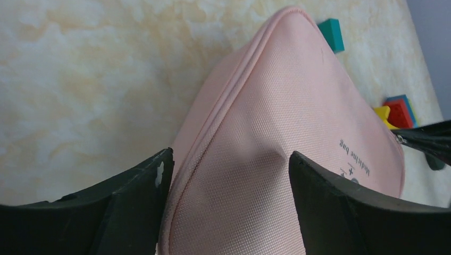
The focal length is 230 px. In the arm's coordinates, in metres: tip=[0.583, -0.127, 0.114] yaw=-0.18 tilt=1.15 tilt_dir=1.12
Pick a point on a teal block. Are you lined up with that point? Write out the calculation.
Teal block: pixel (329, 26)
Spot straight below the gripper: (229, 157)
Gap right in the picture ≈ 0.211 m
Gap up in the picture ≈ 0.209 m
Picture right, in the arm's axes = (cos(yaw), sin(yaw)) = (cos(-0.18), sin(-0.18)) = (0.984, -0.179)
Picture up, in the arm's axes = (-sin(yaw), cos(yaw)) = (0.179, 0.984)
Move = gap right × picture right + gap up × picture up = 0.211 × (0.984, -0.179) + 0.209 × (0.179, 0.984) = (0.245, 0.168) m
Target = tip + move = (0.583, -0.127) + (0.245, 0.168) = (0.828, 0.041) m
Distance to move = √(0.245² + 0.168²) = 0.297 m
Lined up (within 0.02 m)? 0.297 ≥ 0.02, so no
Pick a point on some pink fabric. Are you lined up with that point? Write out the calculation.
Pink fabric: pixel (279, 104)
Spot straight below the gripper: (229, 157)
Gap right in the picture ≈ 0.025 m
Gap up in the picture ≈ 0.033 m
Picture right, in the arm's axes = (cos(yaw), sin(yaw)) = (cos(-0.18), sin(-0.18)) = (0.984, -0.179)
Picture up, in the arm's axes = (-sin(yaw), cos(yaw)) = (0.179, 0.984)
Move = gap right × picture right + gap up × picture up = 0.025 × (0.984, -0.179) + 0.033 × (0.179, 0.984) = (0.031, 0.028) m
Target = tip + move = (0.583, -0.127) + (0.031, 0.028) = (0.614, -0.099) m
Distance to move = √(0.031² + 0.028²) = 0.042 m
Lined up (within 0.02 m)? 0.042 ≥ 0.02, so no
